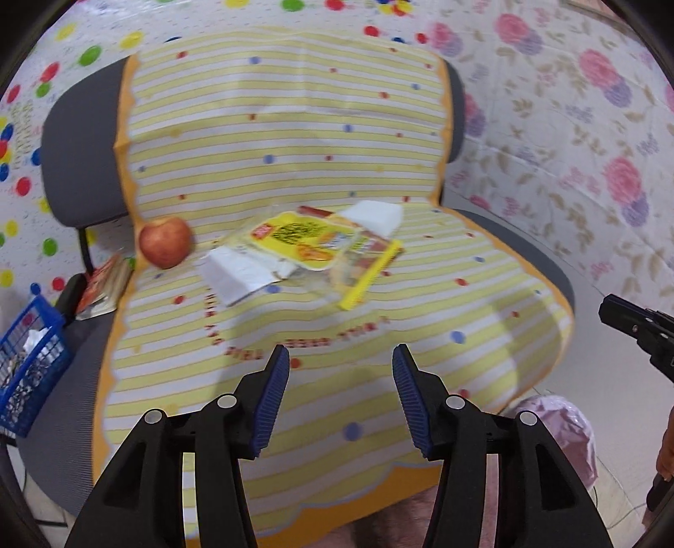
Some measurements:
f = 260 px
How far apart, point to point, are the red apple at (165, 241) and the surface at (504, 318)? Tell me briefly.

That's roughly 42.1 cm.

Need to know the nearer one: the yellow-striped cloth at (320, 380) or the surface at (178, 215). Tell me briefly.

Going with the yellow-striped cloth at (320, 380).

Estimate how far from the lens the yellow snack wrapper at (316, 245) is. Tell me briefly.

It's 28.4 cm away.

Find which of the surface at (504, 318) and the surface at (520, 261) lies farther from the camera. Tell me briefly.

The surface at (520, 261) sits farther back.

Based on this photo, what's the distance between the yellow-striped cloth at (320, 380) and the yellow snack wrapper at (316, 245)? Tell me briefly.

~15.5 cm

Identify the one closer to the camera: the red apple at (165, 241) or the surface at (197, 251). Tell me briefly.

the red apple at (165, 241)

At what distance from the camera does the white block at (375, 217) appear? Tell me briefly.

The white block at (375, 217) sits about 33.1 cm away.

